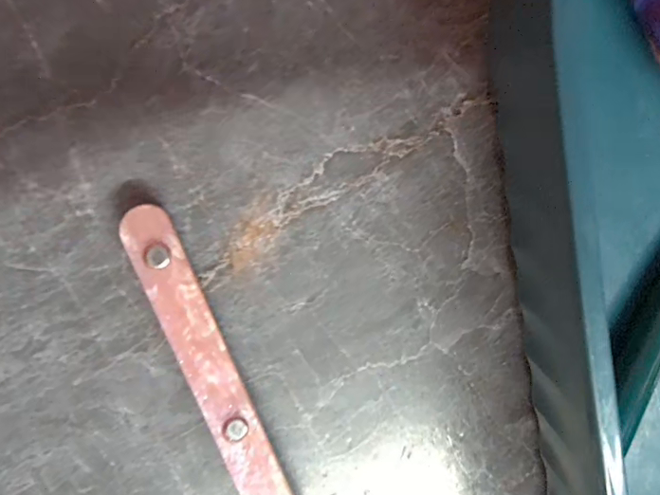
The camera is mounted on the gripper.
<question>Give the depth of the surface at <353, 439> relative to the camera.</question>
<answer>19.2 cm</answer>
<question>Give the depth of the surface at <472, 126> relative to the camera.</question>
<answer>18.1 cm</answer>
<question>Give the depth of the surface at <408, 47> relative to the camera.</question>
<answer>17.4 cm</answer>
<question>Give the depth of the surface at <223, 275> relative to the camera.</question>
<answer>17.9 cm</answer>
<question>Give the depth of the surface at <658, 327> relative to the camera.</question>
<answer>18.7 cm</answer>
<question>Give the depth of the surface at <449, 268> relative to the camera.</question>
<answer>18.8 cm</answer>
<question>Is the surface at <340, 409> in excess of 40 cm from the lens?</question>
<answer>no</answer>
